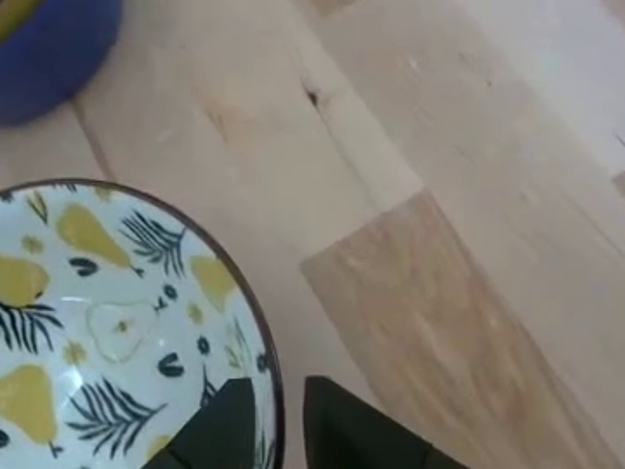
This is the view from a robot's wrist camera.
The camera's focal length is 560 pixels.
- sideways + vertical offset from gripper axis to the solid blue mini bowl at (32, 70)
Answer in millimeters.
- The sideways and vertical offset from the gripper's axis to the solid blue mini bowl at (32, 70) is 78 millimeters to the left and 66 millimeters up.
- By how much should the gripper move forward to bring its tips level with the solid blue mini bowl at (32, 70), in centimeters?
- Projected onto the approach axis, the distance from the fingertips to the solid blue mini bowl at (32, 70) comes to 11.0 centimeters.
